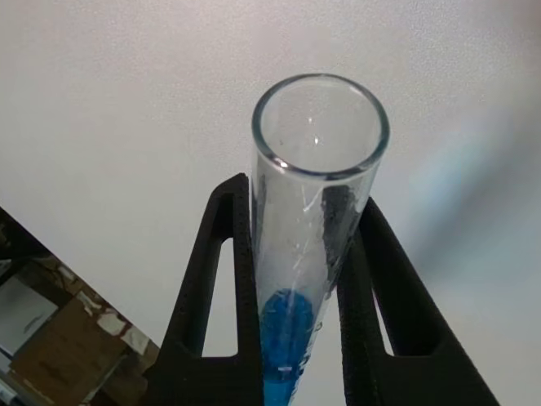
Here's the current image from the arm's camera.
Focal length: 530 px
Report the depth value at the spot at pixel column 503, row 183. roughly 18.7 cm
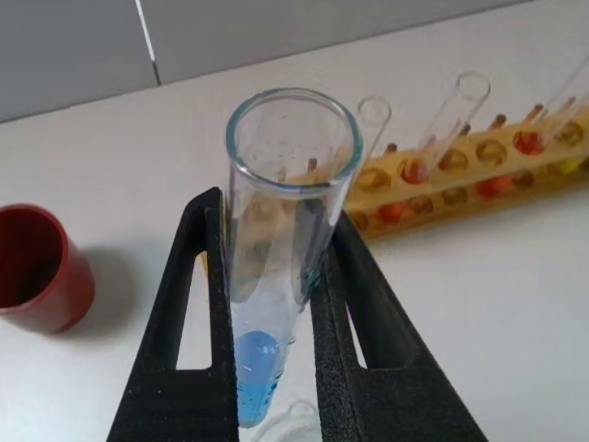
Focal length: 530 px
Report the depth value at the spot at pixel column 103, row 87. roughly 50.3 cm
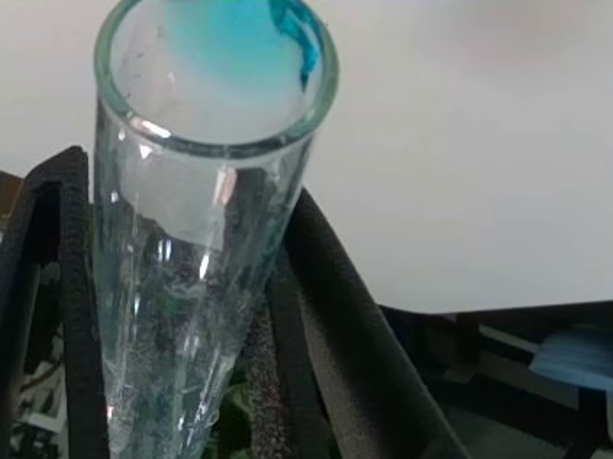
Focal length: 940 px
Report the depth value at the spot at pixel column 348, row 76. roughly 24.0 cm
